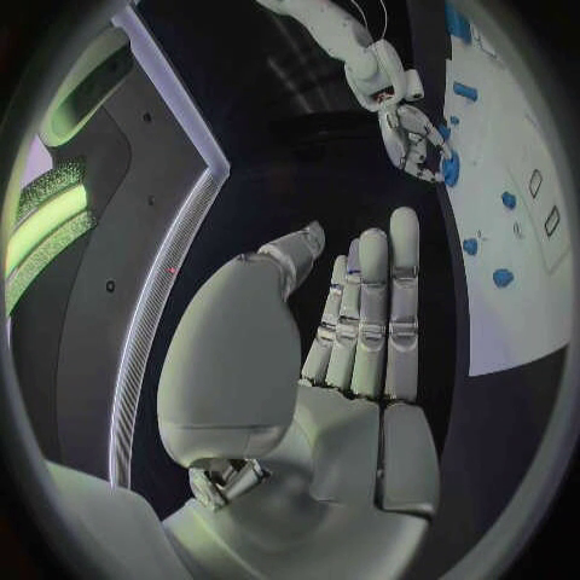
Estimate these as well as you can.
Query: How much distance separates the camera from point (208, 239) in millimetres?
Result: 1306mm
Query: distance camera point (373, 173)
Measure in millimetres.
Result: 844mm
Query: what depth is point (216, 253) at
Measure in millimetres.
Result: 1189mm
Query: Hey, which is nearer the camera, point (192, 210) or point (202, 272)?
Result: Point (202, 272)
